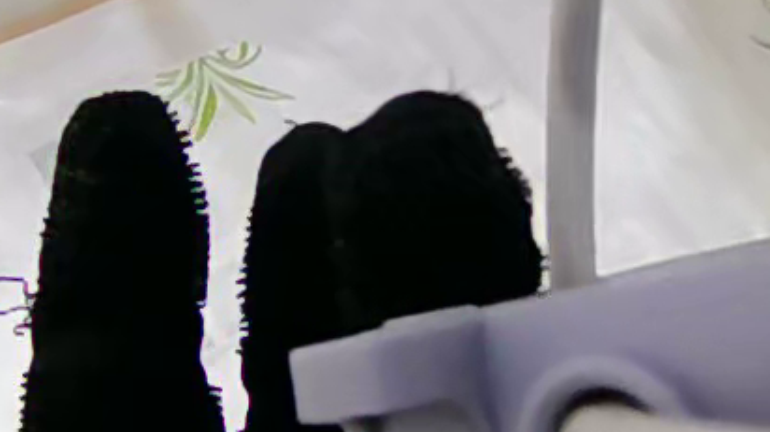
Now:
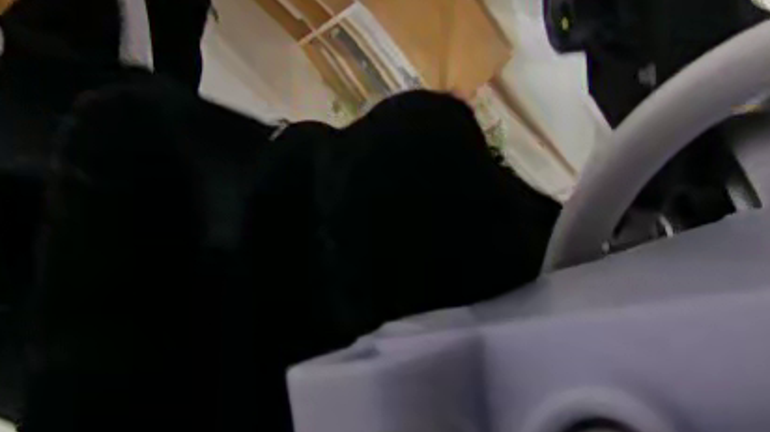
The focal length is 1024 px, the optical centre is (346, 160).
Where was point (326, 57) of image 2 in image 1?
out of view
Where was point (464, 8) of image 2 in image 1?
out of view
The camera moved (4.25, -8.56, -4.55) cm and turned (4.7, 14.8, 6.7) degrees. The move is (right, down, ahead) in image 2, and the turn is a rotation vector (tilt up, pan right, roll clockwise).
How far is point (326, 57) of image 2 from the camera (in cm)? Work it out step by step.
Same point in image 1: out of view, so can't triangulate
Depth ≈ 93.6 cm
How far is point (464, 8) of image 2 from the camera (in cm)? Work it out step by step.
Same point in image 1: out of view, so can't triangulate
Depth ≈ 107.0 cm
